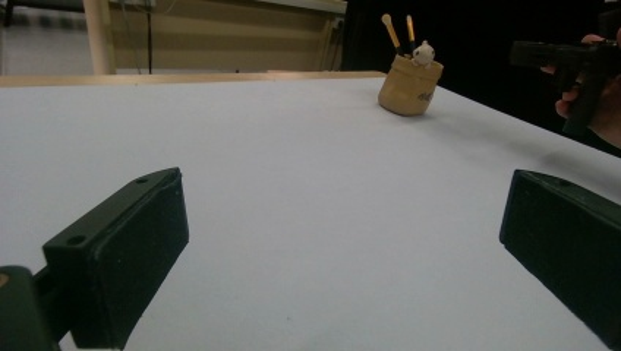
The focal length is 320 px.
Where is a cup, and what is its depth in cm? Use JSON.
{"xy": [407, 88], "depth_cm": 45.7}
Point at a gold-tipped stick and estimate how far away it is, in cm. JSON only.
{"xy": [387, 19], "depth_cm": 46.4}
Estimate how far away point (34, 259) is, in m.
0.16
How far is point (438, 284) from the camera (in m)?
0.20
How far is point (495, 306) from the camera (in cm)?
19.5
